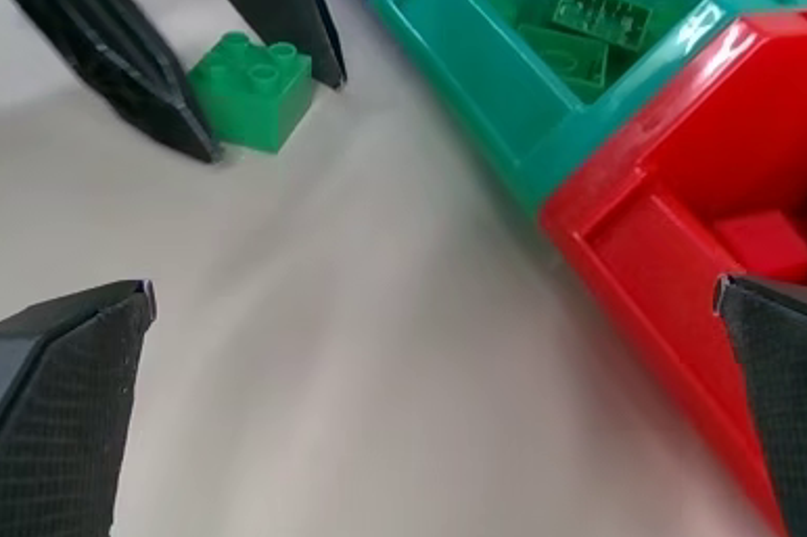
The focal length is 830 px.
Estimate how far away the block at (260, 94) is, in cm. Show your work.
Actual size ≈ 3.8 cm
Opposite edges: (188, 77), (308, 106)
Size in pixels = √((308 − 188)² + (106 − 77)²) = 123 px
Distance from the camera = focal length × actual size ÷ size in pixels = 830 × 3.8 ÷ 123 = 25.6 cm
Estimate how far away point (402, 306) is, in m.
0.211
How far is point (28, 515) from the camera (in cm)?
6.8
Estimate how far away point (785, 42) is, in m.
0.180
